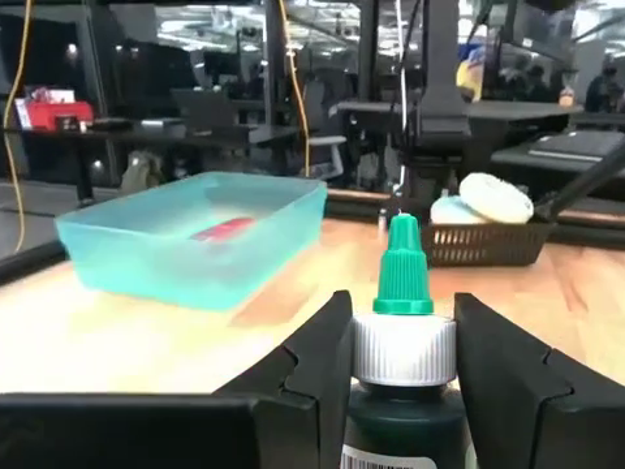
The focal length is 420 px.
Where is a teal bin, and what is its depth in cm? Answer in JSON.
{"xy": [136, 253], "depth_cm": 36.2}
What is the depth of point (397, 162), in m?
0.58
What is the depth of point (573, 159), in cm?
75.4
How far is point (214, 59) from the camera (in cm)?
348.5
